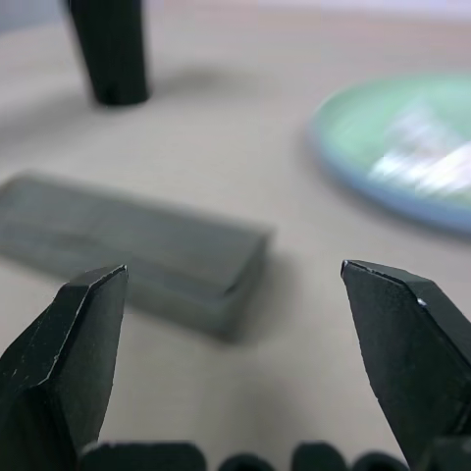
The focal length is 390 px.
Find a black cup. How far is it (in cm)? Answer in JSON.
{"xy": [109, 50], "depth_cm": 33.6}
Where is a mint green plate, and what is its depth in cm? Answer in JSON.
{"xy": [362, 120], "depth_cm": 27.6}
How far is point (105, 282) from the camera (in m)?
0.084
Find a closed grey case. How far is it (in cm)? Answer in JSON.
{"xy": [118, 250], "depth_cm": 16.4}
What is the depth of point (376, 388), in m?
0.084
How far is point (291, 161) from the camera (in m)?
0.264
